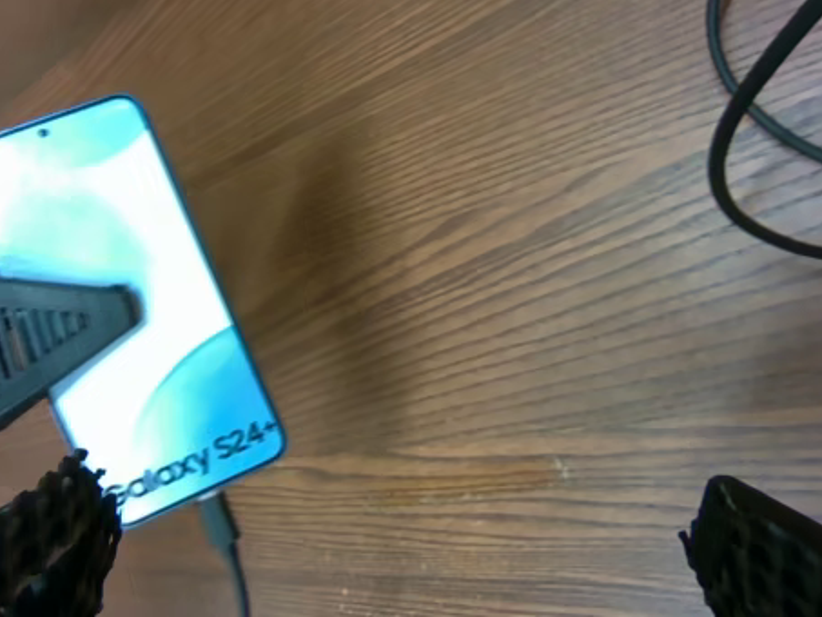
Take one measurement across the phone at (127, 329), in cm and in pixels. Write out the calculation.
True span ~ 15.5 cm
Opposite edges: (32, 122), (203, 491)
Apparent span = sqrt((203 - 32)**2 + (491 - 122)**2) = 407 px
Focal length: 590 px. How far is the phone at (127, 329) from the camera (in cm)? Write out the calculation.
Depth = focal length * true span / apparent span = 590 * 15.5 / 407 = 22.5 cm
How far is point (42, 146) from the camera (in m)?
0.220
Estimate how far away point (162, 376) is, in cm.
22.9
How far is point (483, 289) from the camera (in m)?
0.309
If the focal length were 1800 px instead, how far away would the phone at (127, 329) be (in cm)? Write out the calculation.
Depth = focal length * true span / apparent span = 1800 * 15.5 / 407 = 68.6 cm
